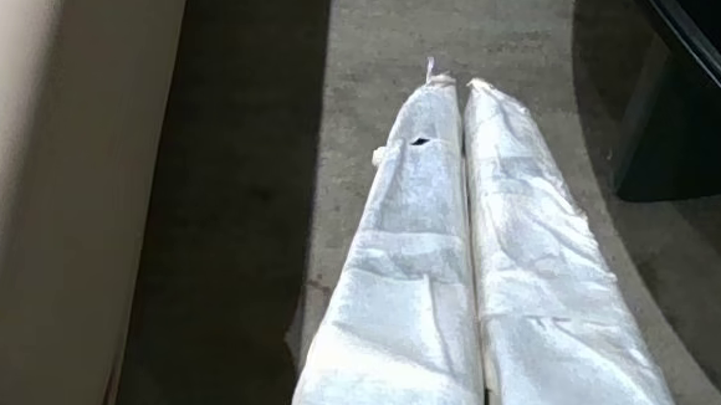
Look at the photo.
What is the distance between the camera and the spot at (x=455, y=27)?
roughly 88.6 centimeters

